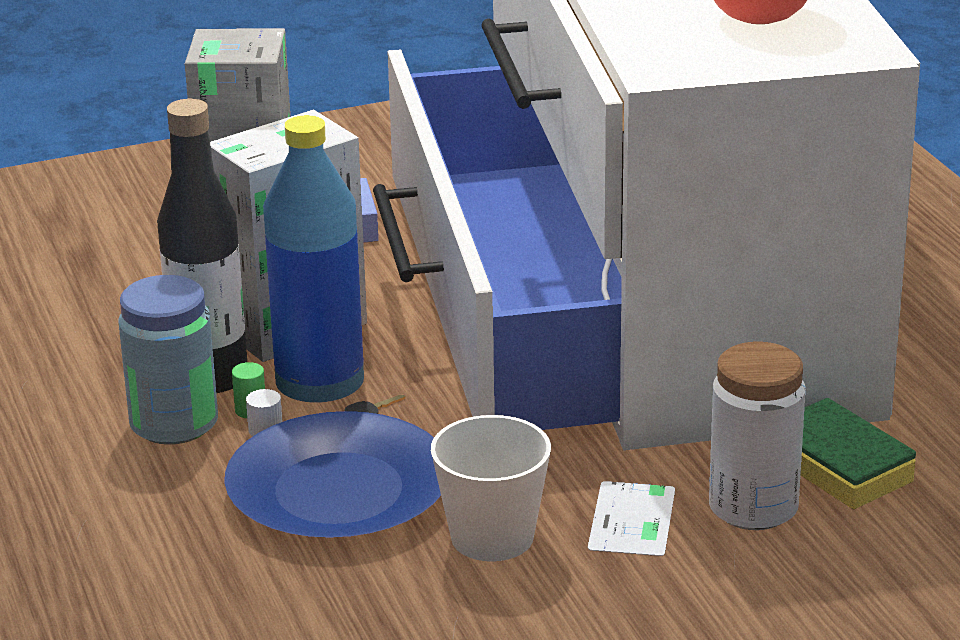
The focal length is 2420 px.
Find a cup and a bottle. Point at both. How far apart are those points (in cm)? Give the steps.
Cup: pixel (491, 503), depth ≈ 164.5 cm
Bottle: pixel (313, 271), depth ≈ 180.6 cm
Difference across the image ≈ 20.8 cm
Depth difference = 180.6 - 164.5 = 16.1 cm
Distance = sqrt(difference across the image^2 + depth difference^2) = sqrt(20.8^2 + 16.1^2) = 26.3 cm
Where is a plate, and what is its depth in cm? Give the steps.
Location: (334, 474)
Edges: (226, 488), (433, 462)
Size in pixels = sqrt((433 - 226)^2 + (488 - 462)^2) = 209 px
True size ≈ 15.1 cm
Distance from the camera = focal length * true size / size in pixels = 2420 * 15.1 / 209 = 174.8 cm
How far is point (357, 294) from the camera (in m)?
1.845
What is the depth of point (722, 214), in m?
1.713
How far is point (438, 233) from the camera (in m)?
1.897
